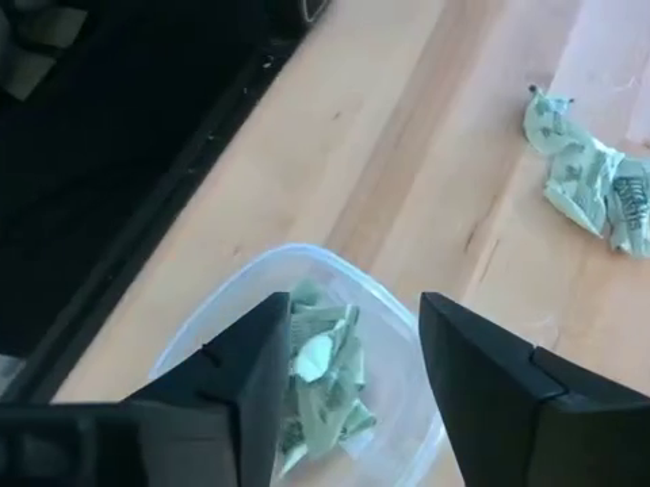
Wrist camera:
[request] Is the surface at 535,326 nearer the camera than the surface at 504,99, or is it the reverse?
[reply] The surface at 535,326.
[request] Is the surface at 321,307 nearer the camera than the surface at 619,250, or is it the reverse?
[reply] The surface at 321,307.
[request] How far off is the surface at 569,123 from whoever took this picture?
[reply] 22.6 centimetres.
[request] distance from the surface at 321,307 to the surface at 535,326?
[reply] 10.1 centimetres.
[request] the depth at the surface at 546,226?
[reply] 21.8 centimetres.
